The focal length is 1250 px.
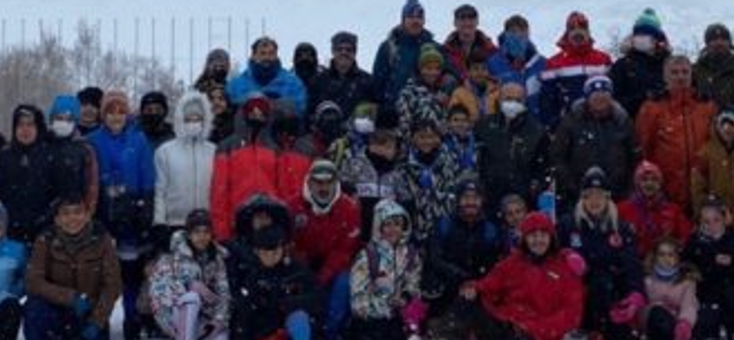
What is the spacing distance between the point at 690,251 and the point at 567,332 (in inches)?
41.5

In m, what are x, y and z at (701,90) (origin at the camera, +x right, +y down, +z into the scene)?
(2.52, -0.60, 9.33)

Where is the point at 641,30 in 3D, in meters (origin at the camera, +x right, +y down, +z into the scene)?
(2.15, -1.10, 9.70)

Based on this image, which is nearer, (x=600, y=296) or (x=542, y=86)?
(x=600, y=296)

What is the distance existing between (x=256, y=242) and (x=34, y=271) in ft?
4.56

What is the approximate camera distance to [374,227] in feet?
27.4

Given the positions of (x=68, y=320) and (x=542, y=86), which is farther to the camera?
(x=542, y=86)

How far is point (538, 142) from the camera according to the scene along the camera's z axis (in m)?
8.82

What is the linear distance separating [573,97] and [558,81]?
17cm

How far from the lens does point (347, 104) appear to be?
9.72m

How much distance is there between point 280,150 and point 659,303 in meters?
2.80

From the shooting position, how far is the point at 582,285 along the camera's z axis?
818 cm

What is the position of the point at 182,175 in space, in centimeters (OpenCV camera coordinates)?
(-127, 4, 867)

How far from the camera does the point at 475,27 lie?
1027 centimetres

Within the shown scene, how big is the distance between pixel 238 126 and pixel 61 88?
4460 centimetres

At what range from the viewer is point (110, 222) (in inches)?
339

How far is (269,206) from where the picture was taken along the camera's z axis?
26.6ft

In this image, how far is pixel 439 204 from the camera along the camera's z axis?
8.66 m

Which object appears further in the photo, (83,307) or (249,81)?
(249,81)

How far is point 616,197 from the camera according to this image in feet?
28.9

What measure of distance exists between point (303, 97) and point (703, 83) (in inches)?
119
